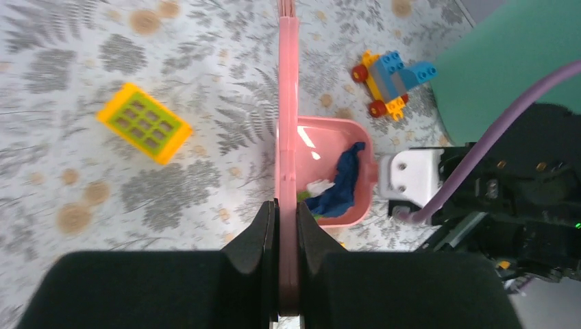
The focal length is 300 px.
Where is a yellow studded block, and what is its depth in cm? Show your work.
Location: (133, 114)
Edge pixels: (112, 99), (178, 148)
Apparent span = √((178 - 112)² + (148 - 99)²) = 82 px
Real span ≈ 10.1 cm
Distance = focal length × real span / apparent span = 300 × 10.1 / 82 = 37.0 cm
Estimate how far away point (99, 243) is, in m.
0.38
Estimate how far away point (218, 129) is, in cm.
42.9
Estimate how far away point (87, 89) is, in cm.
39.7
